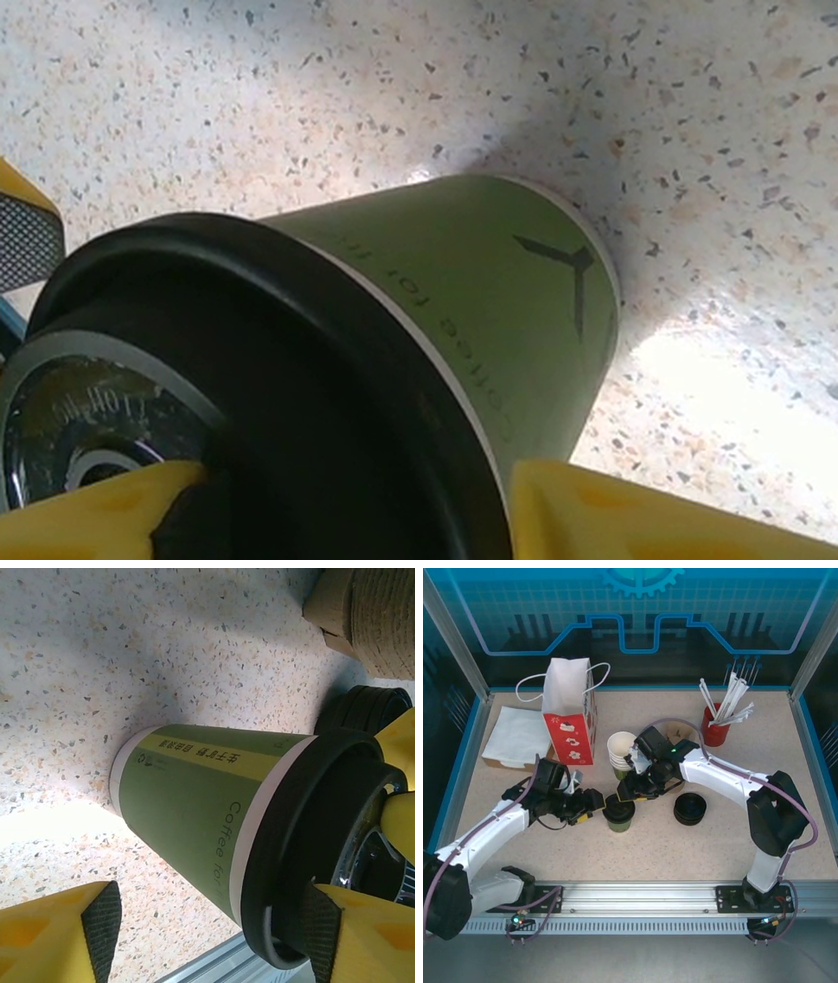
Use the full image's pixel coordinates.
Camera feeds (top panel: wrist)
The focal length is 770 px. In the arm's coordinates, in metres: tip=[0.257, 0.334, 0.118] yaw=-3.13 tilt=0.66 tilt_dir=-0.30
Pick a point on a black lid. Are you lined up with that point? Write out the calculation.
Black lid: pixel (303, 381)
Spot straight below the gripper: (355, 496)
Gap right in the image ~ -0.005 m
Gap up in the image ~ 0.015 m
Image right, in the arm's axes = (cos(yaw), sin(yaw)) = (cos(-3.13), sin(-3.13)) = (-1.000, -0.012)
Image up, in the arm's axes = (-sin(yaw), cos(yaw)) = (0.012, -1.000)
Move = gap right * image right + gap up * image up = -0.005 * (-1.000, -0.012) + 0.015 * (0.012, -1.000) = (0.005, -0.015) m
New position = tip + move = (0.257, 0.334) + (0.005, -0.015) = (0.262, 0.319) m
Length of the move = sqrt(0.005**2 + (-0.015)**2) = 0.016 m
Lined up (within 0.02 m)? 0.016 < 0.02, so yes
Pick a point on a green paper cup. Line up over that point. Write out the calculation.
Green paper cup: pixel (507, 303)
Spot straight below the gripper: (355, 496)
Gap right in the image ~ 0.001 m
Gap up in the image ~ 0.011 m
Image right, in the arm's axes = (cos(yaw), sin(yaw)) = (cos(-3.13), sin(-3.13)) = (-1.000, -0.012)
Image up, in the arm's axes = (-sin(yaw), cos(yaw)) = (0.012, -1.000)
Move = gap right * image right + gap up * image up = 0.001 * (-1.000, -0.012) + 0.011 * (0.012, -1.000) = (-0.001, -0.011) m
New position = tip + move = (0.257, 0.334) + (-0.001, -0.011) = (0.256, 0.323) m
Length of the move = sqrt((-0.001)**2 + (-0.011)**2) = 0.011 m
Lined up before moving (within 0.02 m)? 0.011 < 0.02, so yes
